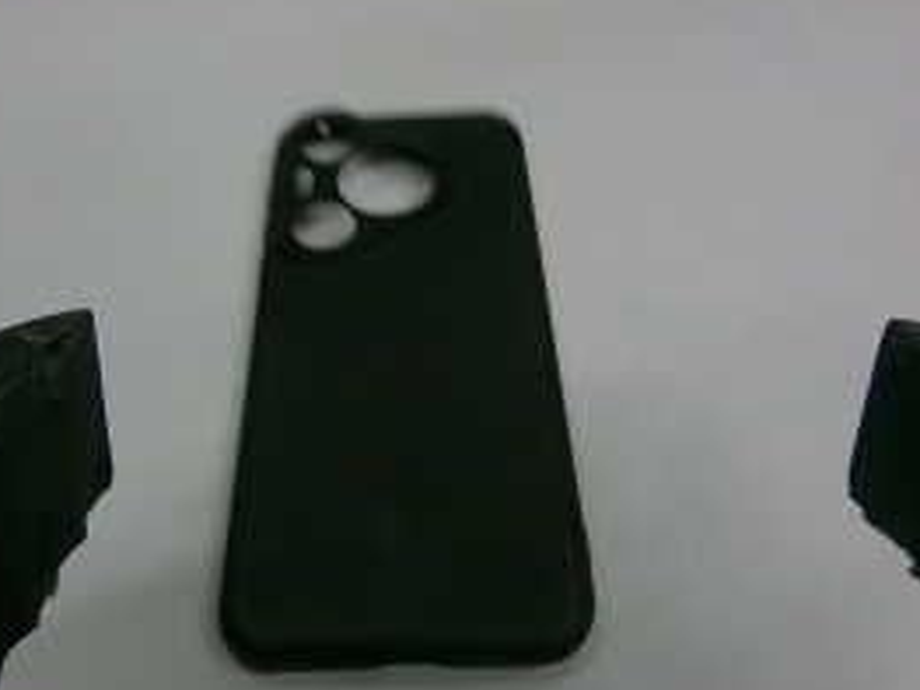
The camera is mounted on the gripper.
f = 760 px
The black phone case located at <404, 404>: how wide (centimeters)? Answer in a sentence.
The black phone case located at <404, 404> is roughly 7.6 cm across.
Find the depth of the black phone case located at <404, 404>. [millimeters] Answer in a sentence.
The estimated depth of the black phone case located at <404, 404> from the camera is 178 mm.
